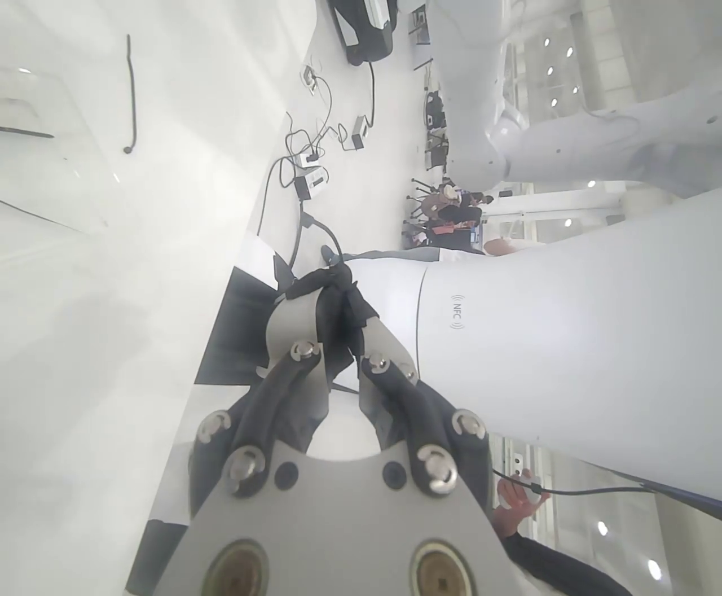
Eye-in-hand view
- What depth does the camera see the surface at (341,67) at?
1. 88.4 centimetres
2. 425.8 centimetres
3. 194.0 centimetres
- 3
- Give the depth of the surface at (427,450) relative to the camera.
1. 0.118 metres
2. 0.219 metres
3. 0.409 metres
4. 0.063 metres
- 4
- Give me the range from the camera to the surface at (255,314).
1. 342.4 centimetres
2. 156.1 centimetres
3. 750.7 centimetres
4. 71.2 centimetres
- 4
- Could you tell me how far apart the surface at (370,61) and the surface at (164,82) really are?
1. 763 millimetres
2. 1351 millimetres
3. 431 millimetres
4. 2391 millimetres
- 4
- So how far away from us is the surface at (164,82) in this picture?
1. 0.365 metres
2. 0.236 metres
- 2
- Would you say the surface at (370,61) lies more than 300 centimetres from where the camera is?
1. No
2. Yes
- 1
